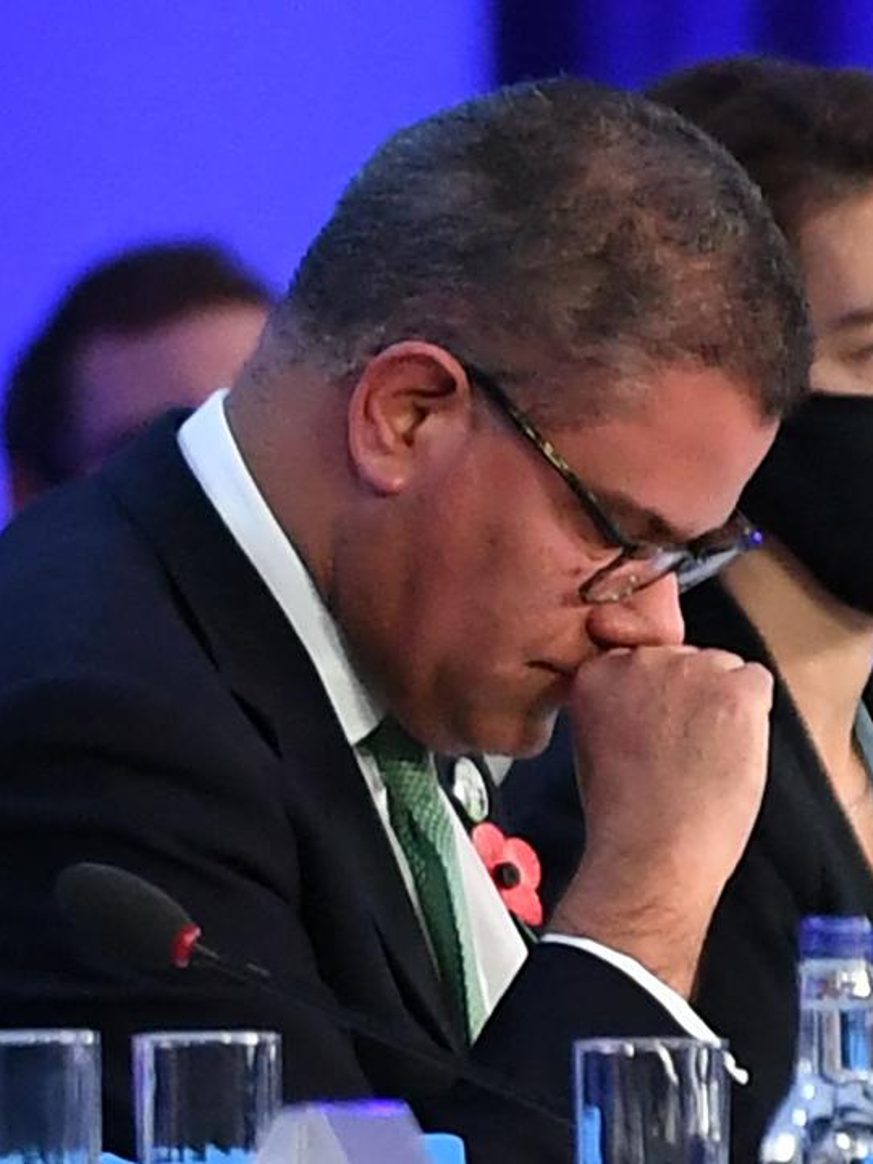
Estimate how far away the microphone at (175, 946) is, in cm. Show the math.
Edges: (83, 865), (555, 1128)
True span parallel to the image plane: about 20.8 cm
Span in the image = sqrt((555 - 83)^2 + (1128 - 865)^2) = 540 px
Focal length: about 16520 px
Depth = focal length * true span / span in the image = 16520 * 20.8 / 540 = 636.3 cm
